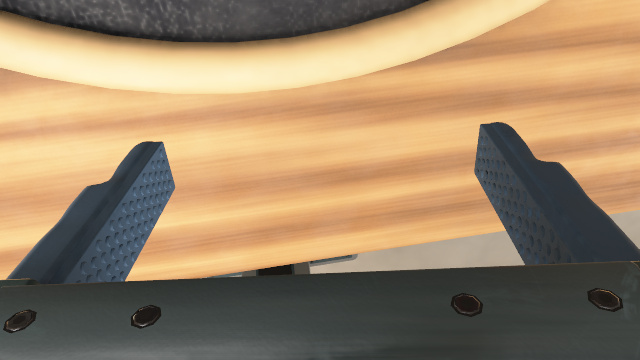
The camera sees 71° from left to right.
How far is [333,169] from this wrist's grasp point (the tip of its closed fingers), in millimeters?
291

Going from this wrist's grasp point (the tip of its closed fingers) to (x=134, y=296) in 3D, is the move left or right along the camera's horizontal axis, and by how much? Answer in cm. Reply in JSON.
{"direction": "left", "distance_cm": 3.2}

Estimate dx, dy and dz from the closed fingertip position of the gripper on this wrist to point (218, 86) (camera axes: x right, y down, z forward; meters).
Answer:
(-0.077, -0.062, 0.179)

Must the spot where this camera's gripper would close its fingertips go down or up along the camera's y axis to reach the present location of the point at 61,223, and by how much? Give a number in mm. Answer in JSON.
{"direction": "down", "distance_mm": 20}

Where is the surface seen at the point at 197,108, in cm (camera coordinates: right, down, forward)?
(-10.7, -6.3, 39.6)

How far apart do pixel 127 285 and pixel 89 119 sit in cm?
35.9

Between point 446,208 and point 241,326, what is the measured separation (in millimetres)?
465

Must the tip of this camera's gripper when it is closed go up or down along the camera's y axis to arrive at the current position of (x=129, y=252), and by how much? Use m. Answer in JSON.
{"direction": "down", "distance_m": 0.030}

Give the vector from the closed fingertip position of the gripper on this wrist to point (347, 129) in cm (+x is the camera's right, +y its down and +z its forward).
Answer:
(2.6, -3.9, 26.4)

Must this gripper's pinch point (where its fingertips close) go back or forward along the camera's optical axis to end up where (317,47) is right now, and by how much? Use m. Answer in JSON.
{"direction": "forward", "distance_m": 0.175}

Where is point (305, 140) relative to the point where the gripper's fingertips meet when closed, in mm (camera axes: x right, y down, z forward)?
(-14, -29, 266)

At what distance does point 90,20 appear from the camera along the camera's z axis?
1.081 ft

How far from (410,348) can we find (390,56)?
0.307 meters

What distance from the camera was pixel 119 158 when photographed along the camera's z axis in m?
0.417

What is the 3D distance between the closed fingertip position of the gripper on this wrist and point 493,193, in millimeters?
60

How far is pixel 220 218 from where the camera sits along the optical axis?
47.6 cm

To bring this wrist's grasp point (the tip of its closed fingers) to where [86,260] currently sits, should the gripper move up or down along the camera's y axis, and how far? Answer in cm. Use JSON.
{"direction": "down", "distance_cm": 2.8}

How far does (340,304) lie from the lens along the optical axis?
0.234ft

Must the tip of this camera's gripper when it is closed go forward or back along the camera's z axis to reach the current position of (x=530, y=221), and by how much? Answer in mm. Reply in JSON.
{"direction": "back", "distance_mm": 46}

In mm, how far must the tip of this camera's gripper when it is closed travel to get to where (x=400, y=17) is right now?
219
